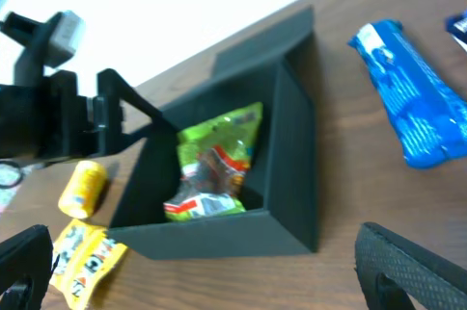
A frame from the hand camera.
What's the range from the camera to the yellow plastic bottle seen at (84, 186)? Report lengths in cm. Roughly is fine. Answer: 53 centimeters
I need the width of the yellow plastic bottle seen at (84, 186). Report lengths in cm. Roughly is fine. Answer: 6 centimeters
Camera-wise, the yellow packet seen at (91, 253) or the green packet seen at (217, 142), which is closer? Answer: The green packet
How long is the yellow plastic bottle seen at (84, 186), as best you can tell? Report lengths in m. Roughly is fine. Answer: 0.10 meters
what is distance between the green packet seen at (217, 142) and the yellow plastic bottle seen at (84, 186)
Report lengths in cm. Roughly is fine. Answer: 29 centimeters
